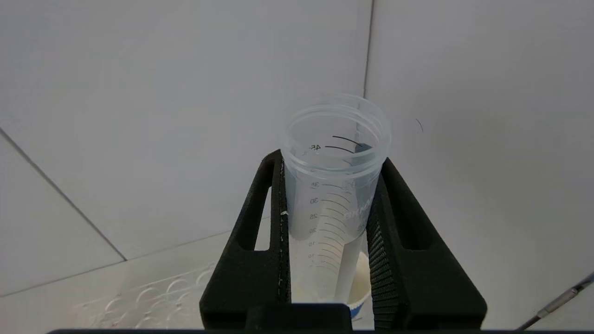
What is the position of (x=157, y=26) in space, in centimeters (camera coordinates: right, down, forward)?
(-13.1, -13.3, 27.7)

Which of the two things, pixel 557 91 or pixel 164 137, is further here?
pixel 164 137

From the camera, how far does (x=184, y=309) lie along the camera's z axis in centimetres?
41.2

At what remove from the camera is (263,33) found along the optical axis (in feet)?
1.022

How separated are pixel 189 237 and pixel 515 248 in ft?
1.419

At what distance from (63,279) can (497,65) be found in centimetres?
61.7

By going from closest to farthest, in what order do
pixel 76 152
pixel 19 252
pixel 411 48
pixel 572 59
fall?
pixel 572 59 < pixel 411 48 < pixel 76 152 < pixel 19 252

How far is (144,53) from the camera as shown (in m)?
0.288

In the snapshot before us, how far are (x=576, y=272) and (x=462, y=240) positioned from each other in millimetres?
102

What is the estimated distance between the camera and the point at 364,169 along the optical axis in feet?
0.416

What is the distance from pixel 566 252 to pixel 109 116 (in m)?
0.409

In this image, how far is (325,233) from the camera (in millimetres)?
146

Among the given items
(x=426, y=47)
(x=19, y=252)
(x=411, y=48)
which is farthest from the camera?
(x=19, y=252)

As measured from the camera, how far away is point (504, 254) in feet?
0.794

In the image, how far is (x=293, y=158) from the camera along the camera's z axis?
13.1 cm

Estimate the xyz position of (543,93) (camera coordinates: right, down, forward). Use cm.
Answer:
(14.9, -4.7, 18.3)

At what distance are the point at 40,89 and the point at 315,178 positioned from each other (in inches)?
11.97

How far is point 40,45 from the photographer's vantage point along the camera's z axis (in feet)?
0.851

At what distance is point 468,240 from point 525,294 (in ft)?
0.201

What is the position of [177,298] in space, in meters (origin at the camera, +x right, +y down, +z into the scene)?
(-0.171, 0.180, 0.424)

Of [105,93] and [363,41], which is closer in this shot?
[105,93]

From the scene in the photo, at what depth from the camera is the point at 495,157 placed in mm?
228
